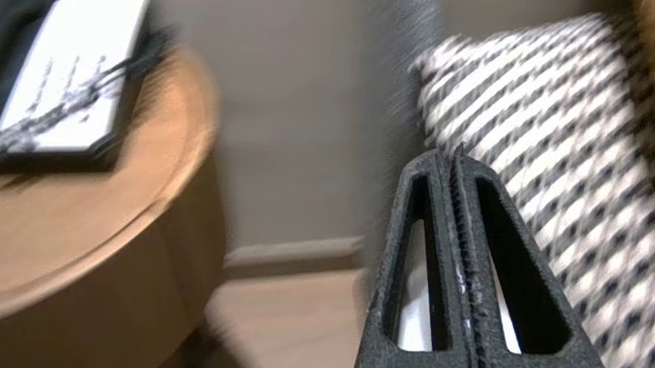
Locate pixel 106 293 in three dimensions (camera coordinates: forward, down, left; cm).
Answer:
(43.6, 8.0, 15.9)

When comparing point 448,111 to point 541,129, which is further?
point 448,111

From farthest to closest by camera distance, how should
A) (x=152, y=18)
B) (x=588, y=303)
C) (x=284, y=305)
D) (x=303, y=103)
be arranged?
(x=284, y=305), (x=303, y=103), (x=152, y=18), (x=588, y=303)

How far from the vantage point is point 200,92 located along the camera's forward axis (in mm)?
566

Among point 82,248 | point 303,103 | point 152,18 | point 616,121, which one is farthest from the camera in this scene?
point 303,103

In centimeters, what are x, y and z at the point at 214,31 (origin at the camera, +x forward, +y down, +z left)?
(78.2, -20.1, 14.6)

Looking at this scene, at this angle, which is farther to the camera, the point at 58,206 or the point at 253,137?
the point at 253,137

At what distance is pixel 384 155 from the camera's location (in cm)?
58.9

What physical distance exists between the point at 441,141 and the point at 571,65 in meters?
0.112

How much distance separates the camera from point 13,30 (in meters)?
0.542

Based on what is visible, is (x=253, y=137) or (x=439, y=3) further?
(x=253, y=137)

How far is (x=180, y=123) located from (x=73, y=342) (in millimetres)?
202

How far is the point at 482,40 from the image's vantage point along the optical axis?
483 millimetres

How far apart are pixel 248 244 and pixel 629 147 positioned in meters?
0.821

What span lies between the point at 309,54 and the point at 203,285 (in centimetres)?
40.0

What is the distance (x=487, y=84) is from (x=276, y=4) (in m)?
0.407

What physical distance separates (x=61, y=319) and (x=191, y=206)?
12.5 centimetres

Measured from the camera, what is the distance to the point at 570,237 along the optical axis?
0.331 meters

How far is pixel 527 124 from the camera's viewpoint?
39.0 cm

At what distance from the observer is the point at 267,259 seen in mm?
1127

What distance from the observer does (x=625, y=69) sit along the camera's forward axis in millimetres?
392

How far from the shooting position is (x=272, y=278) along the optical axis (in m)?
1.160

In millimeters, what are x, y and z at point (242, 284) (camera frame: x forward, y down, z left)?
(1154, 197, 164)
